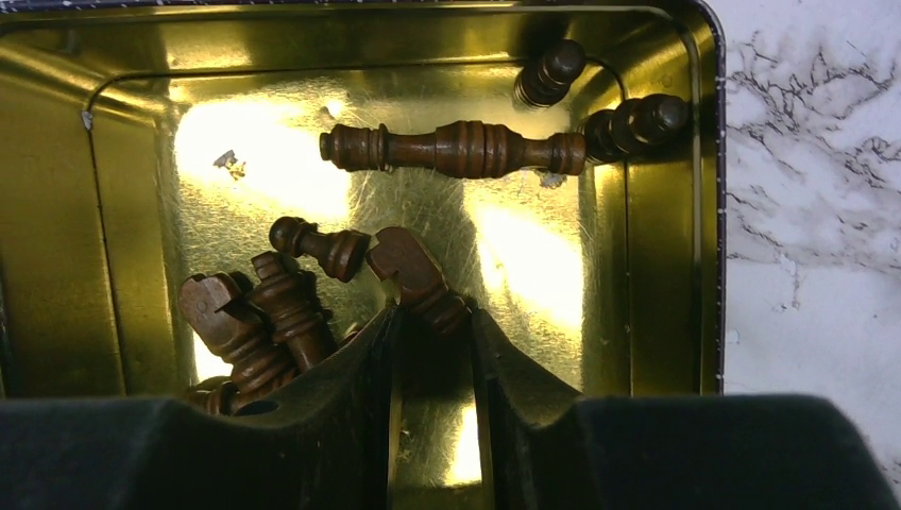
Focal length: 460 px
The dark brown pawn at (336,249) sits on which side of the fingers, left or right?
left
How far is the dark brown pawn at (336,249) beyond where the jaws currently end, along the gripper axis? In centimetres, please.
1.0
